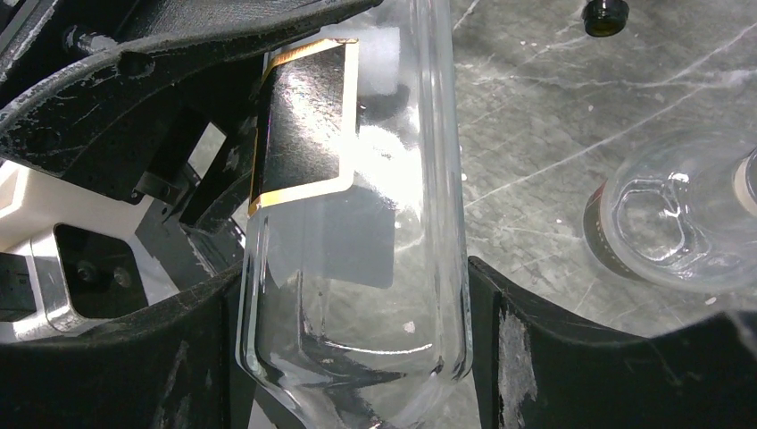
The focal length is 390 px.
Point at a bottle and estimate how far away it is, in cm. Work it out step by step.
Pixel: (671, 212)
Edges: (670, 134), (670, 286)
Span in the image = 286 - 134 = 152 px
Real span ≈ 8.5 cm
Distance from the camera = focal length · real span / span in the image = 390 · 8.5 / 152 = 21.8 cm
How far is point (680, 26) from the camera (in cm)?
33.7
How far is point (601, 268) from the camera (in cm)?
33.8
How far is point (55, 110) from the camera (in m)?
0.10
